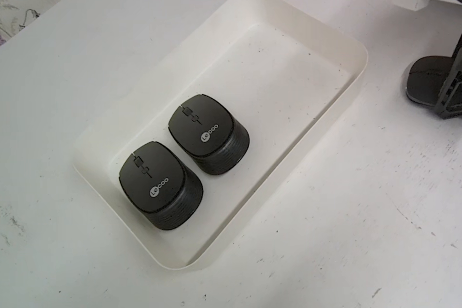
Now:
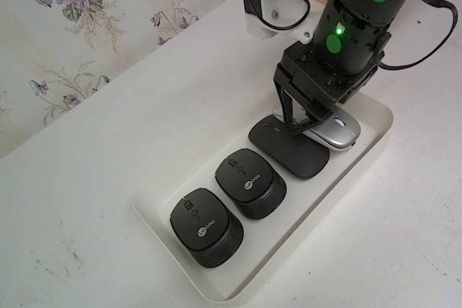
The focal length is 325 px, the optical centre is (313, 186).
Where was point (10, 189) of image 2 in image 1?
out of view
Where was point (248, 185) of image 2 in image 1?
[205, 136]
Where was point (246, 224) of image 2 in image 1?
[206, 180]
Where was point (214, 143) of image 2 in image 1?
[165, 89]
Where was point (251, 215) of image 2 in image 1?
[210, 170]
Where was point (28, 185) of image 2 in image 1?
out of view
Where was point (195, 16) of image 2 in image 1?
out of view
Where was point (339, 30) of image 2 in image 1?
moved
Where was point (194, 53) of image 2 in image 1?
out of view
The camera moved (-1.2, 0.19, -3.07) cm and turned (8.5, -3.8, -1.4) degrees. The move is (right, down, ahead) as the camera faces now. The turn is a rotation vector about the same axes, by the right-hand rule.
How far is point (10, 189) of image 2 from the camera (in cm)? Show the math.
Match in image 1: out of view, so can't triangulate
Estimated depth: about 45.6 cm
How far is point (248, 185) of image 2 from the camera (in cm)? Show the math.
Match in image 1: (205, 136)
Lens distortion: small
With the camera's turn undone = (205, 136) rotated by (-8.5, 3.8, 1.4) degrees = (230, 183)
Disparity in x = 230 - 248 = -18 px
Pixels from centre = 230 - 313 = -83 px
Depth = (focal length * move right - pixels from centre * move ahead) / disparity = (325 * (-1.2) - (-83) * (-3.07)) / (-18) = (-390 - 254.81) / (-18) = -644.81 / (-18) = 35.8 cm
